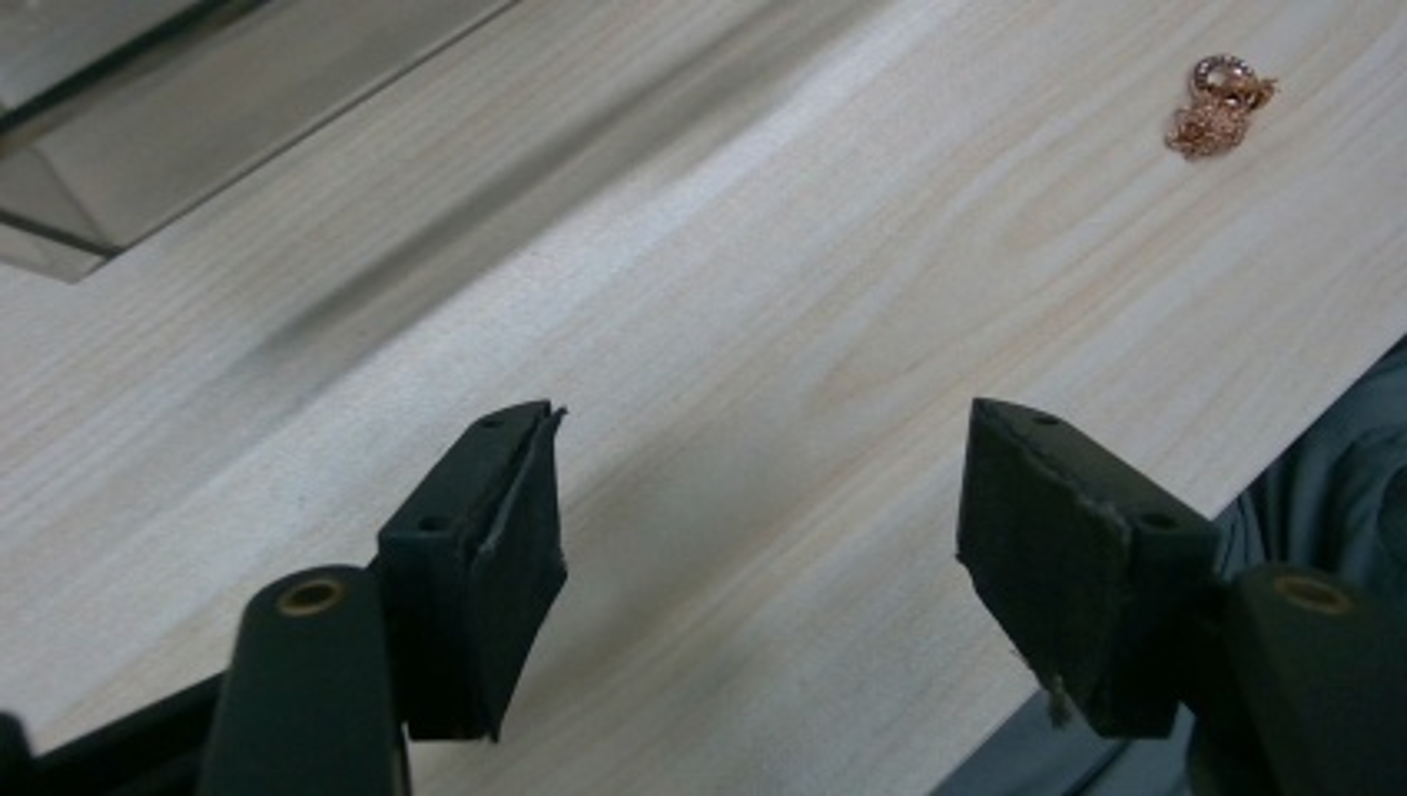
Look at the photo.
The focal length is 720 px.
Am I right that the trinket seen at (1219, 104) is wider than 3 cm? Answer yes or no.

No.

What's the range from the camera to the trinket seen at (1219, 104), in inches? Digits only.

6

